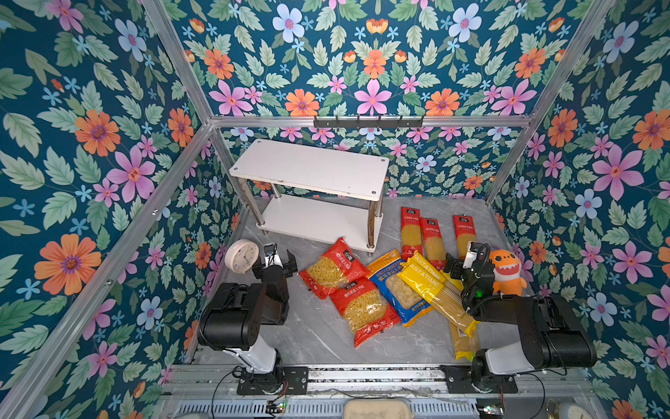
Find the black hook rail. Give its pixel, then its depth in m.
(337, 123), 0.939 m
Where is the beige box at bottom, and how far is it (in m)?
(360, 408), 0.678 m
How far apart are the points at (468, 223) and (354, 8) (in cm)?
87.4
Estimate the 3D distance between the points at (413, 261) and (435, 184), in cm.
45.5
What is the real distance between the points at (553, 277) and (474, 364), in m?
0.462
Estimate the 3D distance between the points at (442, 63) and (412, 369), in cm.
95.9
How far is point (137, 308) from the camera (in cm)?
67.8
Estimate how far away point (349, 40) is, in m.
0.757
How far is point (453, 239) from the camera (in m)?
1.084
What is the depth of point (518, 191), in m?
1.069
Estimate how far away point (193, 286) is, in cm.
90.2
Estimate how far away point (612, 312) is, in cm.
68.9
